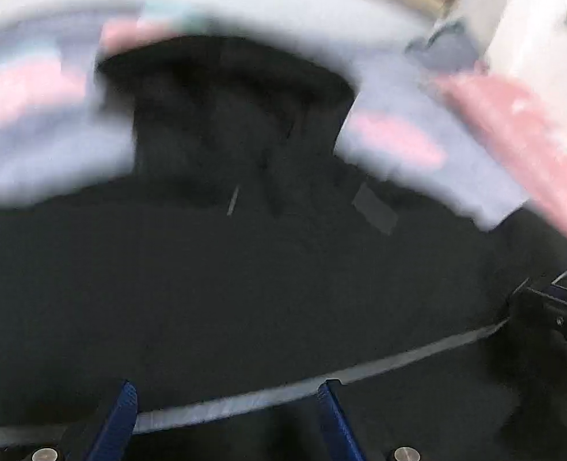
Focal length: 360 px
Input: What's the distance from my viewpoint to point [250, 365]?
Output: Point [250, 365] is at a depth of 17.4 cm.
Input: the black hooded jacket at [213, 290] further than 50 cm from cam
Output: no
